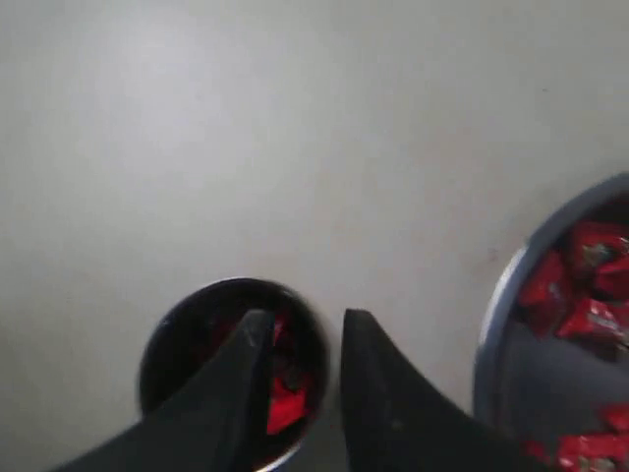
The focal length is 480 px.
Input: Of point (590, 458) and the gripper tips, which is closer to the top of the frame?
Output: the gripper tips
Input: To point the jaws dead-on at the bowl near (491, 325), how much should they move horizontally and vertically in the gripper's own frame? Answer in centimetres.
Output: 7.8 right, 4.5 down
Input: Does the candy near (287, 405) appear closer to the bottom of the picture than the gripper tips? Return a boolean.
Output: true
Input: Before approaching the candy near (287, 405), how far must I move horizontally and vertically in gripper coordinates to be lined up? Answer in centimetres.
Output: 0.9 left, 6.0 down
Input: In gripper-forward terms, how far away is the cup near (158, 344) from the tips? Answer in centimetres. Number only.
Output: 4.4
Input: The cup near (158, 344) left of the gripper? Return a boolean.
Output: true
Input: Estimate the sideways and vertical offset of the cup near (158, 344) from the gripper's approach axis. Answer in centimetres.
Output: 5.3 left, 3.0 down
